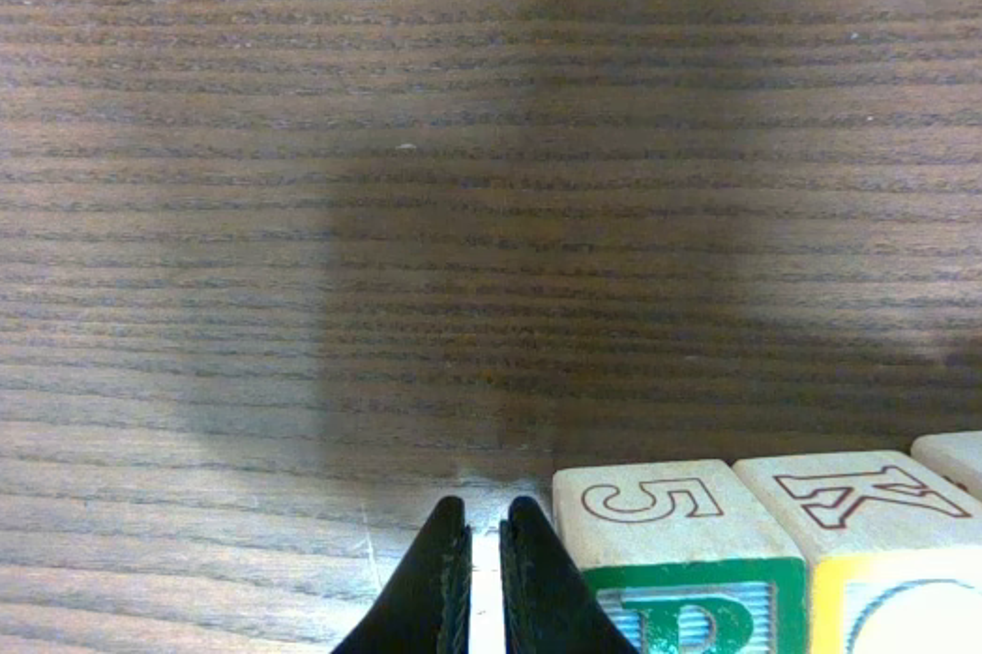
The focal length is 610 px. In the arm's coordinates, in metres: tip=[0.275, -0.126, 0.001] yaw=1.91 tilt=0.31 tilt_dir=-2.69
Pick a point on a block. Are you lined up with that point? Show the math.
Block: pixel (686, 557)
Spot straight below the gripper: (477, 500)
Gap right in the image ≈ 0.028 m
Gap up in the image ≈ 0.007 m, after correcting for the viewing angle (in raw pixels, the point is below the landing spot)
Image right, in the arm's axes = (cos(yaw), sin(yaw)) = (cos(1.91), sin(1.91)) = (-0.333, 0.943)
Image up, in the arm's axes = (-sin(yaw), cos(yaw)) = (-0.943, -0.333)
Move = gap right * image right + gap up * image up = 0.028 * (-0.333, 0.943) + 0.007 * (-0.943, -0.333) = (-0.016, 0.024) m
New position = tip + move = (0.275, -0.126) + (-0.016, 0.024) = (0.259, -0.102) m
Distance to move = sqrt((-0.016)^2 + 0.024^2) = 0.029 m
Lined up (within 0.02 m)? 0.029 >= 0.02, so no
